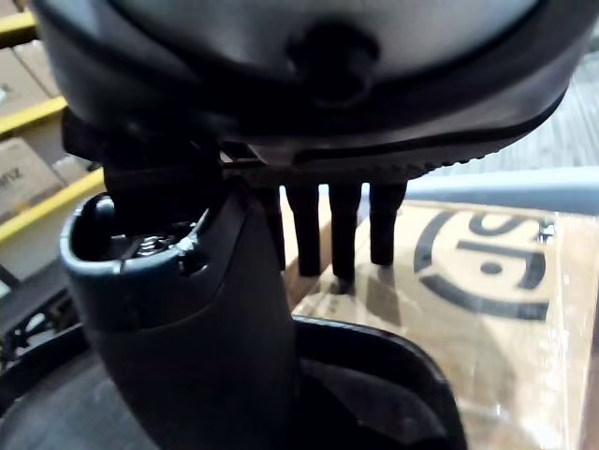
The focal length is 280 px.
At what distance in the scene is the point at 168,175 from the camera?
0.200 ft

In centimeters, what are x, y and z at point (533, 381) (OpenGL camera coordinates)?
(6.8, -4.5, -8.4)

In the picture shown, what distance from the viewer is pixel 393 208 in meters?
0.110

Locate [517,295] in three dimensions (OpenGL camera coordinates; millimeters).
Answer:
(81, -25, -108)

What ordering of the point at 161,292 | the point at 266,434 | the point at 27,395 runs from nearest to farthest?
1. the point at 161,292
2. the point at 266,434
3. the point at 27,395

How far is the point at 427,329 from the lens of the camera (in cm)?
10.6

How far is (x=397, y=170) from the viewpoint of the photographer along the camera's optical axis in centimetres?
7.6

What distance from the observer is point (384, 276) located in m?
0.130

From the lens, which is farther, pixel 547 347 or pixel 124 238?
pixel 547 347

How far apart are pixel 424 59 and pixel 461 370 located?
9.1 cm

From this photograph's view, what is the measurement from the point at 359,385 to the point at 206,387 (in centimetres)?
5.3

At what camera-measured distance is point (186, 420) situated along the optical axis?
5.9 cm

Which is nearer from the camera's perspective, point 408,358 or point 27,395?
point 408,358

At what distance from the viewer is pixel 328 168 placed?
0.249 ft

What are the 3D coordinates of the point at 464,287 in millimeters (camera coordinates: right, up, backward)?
(67, -24, -119)

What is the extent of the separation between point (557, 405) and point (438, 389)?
3.4 cm

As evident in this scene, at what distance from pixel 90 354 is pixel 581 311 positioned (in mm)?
198

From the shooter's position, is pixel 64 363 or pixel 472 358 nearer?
pixel 472 358

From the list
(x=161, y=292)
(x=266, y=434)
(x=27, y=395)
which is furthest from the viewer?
(x=27, y=395)

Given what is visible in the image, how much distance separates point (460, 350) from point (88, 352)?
6.15 inches

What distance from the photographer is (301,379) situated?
9.0cm

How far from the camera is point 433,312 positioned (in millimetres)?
110

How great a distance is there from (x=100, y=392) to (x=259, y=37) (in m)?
0.142
